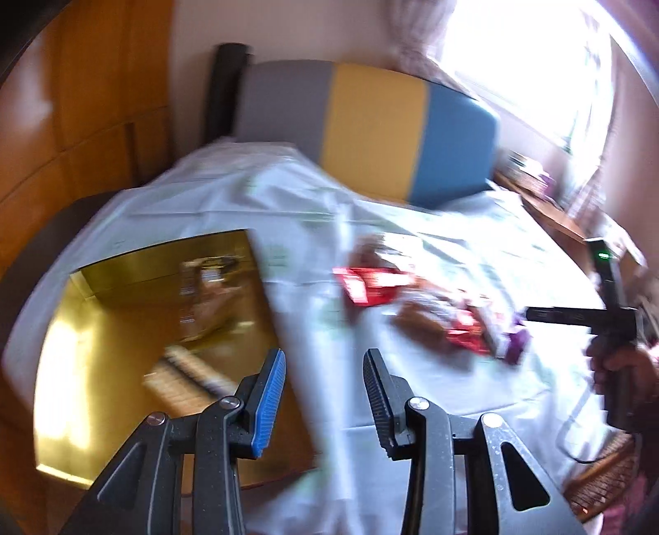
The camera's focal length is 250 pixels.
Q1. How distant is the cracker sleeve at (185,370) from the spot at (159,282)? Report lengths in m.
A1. About 0.157 m

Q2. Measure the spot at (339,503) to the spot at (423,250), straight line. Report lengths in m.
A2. About 0.383 m

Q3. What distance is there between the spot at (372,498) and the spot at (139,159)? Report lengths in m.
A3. About 1.375 m

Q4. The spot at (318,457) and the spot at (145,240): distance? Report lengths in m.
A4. About 0.405 m

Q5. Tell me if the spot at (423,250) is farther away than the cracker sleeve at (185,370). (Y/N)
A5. Y

